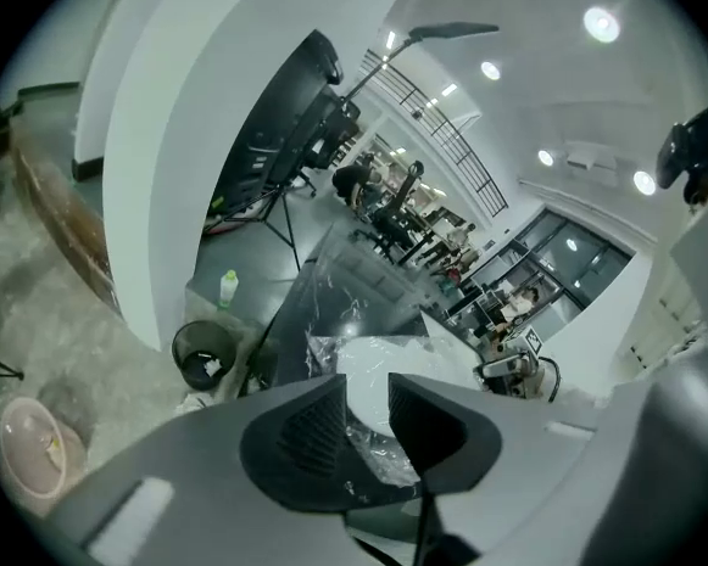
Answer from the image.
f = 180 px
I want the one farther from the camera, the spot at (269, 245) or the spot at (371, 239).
The spot at (371, 239).

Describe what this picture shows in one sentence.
A wide-angle view past two black gripper fingers shows a round white item on clear plastic, with a workspace behind it where people sit near desks, under ceiling lights and a railed upper level.

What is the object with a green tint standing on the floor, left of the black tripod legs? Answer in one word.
Bottle

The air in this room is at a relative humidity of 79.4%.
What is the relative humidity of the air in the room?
The relative humidity is 79.4%.

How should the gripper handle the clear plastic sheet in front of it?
Pinch it gently by a loose edge and lift slowly so it doesn't tear or snag.

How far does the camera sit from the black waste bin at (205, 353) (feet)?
2.0 ft.

